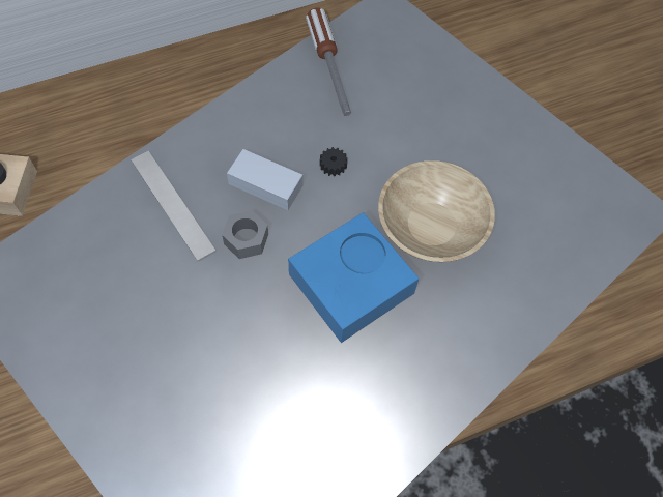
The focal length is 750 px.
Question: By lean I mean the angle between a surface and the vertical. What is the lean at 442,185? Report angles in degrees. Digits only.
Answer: 48

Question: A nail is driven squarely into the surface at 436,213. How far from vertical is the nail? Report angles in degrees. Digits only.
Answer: 0

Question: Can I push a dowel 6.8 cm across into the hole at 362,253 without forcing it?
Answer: no

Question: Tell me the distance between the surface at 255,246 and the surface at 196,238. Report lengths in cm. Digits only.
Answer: 6.2

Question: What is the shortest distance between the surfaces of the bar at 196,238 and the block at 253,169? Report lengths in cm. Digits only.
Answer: 4.9

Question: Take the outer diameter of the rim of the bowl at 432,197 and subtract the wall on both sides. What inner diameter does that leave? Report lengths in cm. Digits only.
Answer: 10.3

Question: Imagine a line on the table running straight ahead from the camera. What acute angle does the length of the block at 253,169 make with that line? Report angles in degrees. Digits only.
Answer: 67

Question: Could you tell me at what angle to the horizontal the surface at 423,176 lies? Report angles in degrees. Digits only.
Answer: 49

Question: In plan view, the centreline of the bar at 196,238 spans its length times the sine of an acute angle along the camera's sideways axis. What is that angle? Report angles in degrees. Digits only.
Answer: 37

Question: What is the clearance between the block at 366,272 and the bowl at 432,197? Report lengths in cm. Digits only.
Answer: 0.5

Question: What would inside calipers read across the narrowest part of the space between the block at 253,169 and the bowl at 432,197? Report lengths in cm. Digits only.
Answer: 8.0

